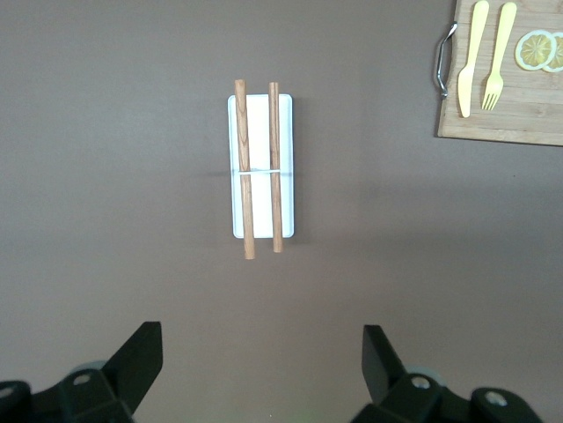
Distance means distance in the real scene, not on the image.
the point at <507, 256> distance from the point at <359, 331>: 0.301 metres
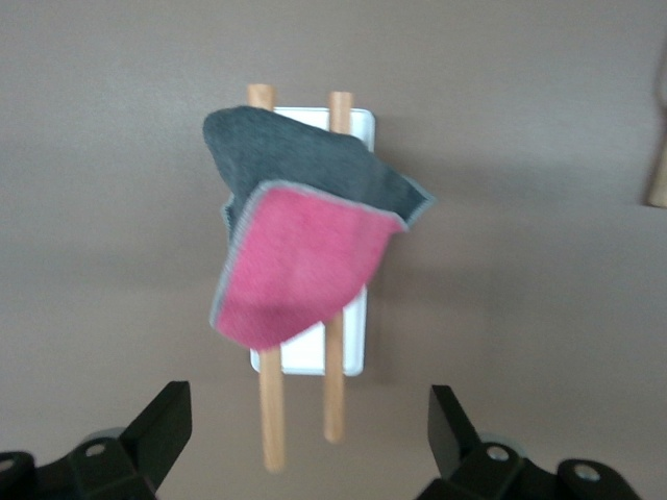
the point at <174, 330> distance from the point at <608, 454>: 0.459 metres
